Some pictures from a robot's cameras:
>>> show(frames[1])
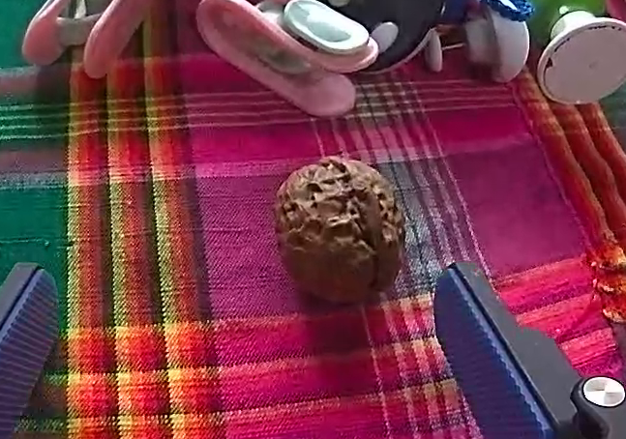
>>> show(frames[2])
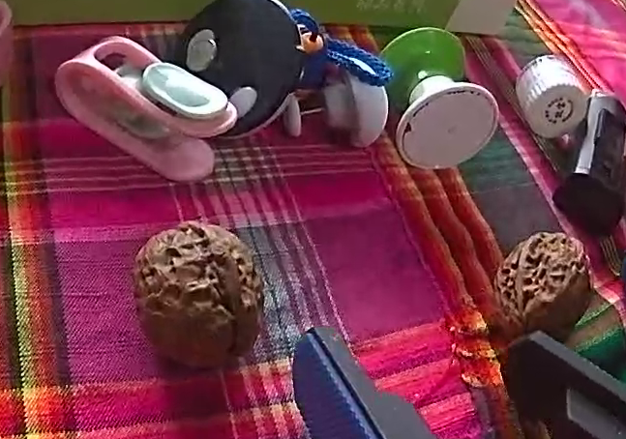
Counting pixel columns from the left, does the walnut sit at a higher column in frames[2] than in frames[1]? no
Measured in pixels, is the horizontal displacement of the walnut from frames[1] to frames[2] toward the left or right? left
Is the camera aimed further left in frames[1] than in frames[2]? yes
